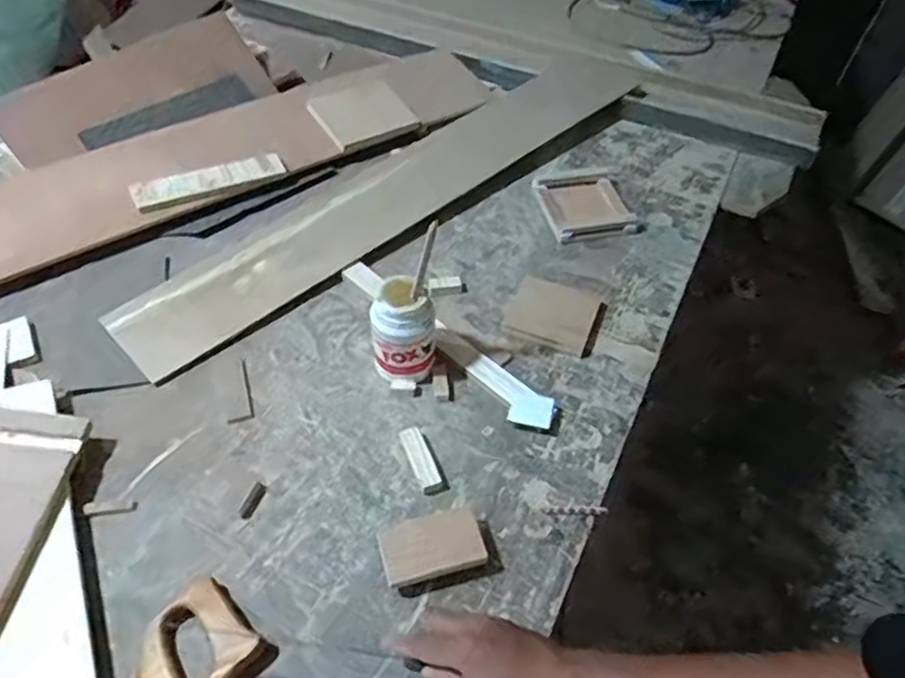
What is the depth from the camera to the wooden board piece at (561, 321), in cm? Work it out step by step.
Opposite edges: (510, 299), (599, 329)
Real size parallel to the image plane ≈ 13.3 cm
Size in pixels = √((599 − 510)² + (329 − 299)²) = 94 px
Focal length ≈ 670 px
Distance from the camera = focal length × real size ÷ size in pixels = 670 × 13.3 ÷ 94 = 94.8 cm
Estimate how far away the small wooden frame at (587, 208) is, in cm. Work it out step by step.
Opposite edges: (533, 184), (643, 229)
Real size parallel to the image plane ≈ 20.0 cm
Size in pixels = √((643 − 533)² + (229 − 184)²) = 119 px
Distance from the camera = focal length × real size ÷ size in pixels = 670 × 20.0 ÷ 119 = 112.6 cm
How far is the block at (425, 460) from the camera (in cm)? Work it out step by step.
Opposite edges: (406, 428), (437, 493)
Real size parallel to the image plane ≈ 8.4 cm
Size in pixels = √((437 − 406)² + (493 − 428)²) = 72 px
Distance from the camera = focal length × real size ÷ size in pixels = 670 × 8.4 ÷ 72 = 78.2 cm
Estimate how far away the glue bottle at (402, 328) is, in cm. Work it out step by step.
Opposite edges: (402, 275), (402, 380)
Real size parallel to the image plane ≈ 13.2 cm
Size in pixels = 380 − 275 = 105 px
Distance from the camera = focal length × real size ÷ size in pixels = 670 × 13.2 ÷ 105 = 84.2 cm
